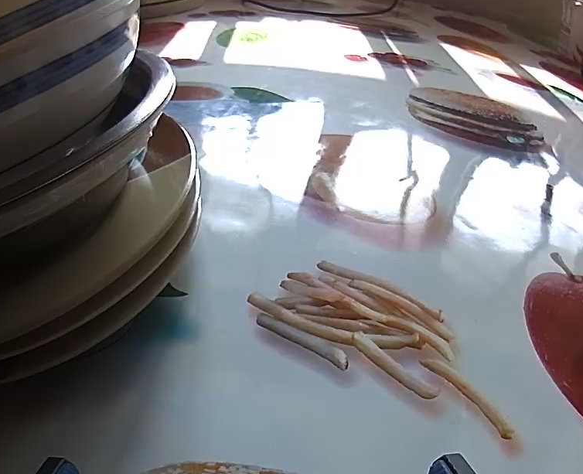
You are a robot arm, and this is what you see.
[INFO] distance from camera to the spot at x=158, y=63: 0.157 metres
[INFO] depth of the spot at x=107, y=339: 0.139 metres
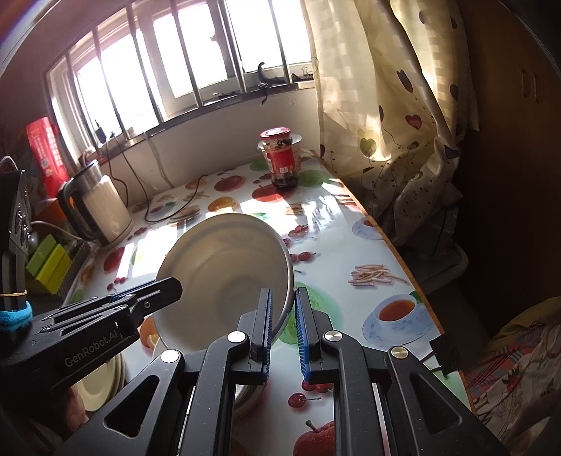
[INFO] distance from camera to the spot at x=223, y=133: 0.596 metres
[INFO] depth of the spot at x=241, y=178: 0.584 metres
